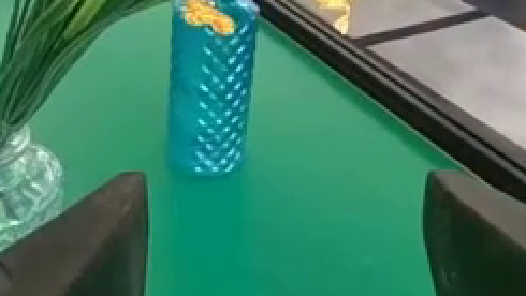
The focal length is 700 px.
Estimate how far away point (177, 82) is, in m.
0.463
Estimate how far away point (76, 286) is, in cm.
6.9
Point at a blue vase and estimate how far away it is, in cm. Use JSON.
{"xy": [211, 89], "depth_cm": 44.8}
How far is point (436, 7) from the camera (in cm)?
302.1
